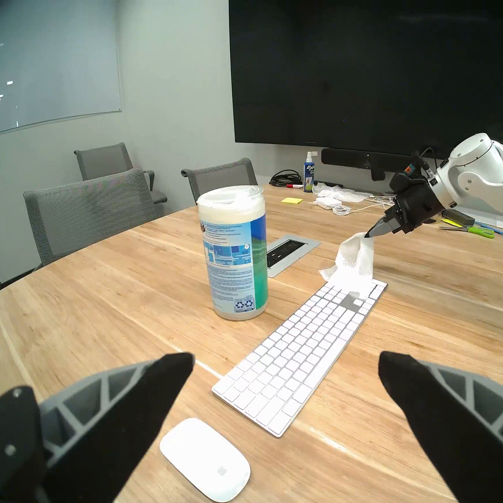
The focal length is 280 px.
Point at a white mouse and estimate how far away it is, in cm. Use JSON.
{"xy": [199, 453], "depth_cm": 28.3}
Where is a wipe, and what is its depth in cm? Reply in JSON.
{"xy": [350, 273], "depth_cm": 61.5}
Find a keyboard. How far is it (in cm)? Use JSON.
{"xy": [273, 382], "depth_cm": 38.1}
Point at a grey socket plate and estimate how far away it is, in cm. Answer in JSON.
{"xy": [311, 243], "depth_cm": 80.9}
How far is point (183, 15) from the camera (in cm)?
146.3
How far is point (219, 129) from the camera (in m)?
1.731
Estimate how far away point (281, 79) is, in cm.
125.8
